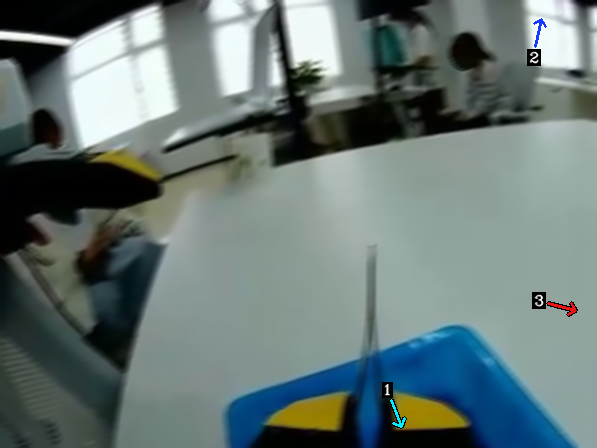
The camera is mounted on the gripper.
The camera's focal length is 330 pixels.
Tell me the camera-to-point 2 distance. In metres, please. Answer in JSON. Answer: {"result_m": 3.29}
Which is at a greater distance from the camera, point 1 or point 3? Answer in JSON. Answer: {"result": "point 3"}
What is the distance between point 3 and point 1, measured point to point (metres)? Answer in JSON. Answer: {"result_m": 0.20}
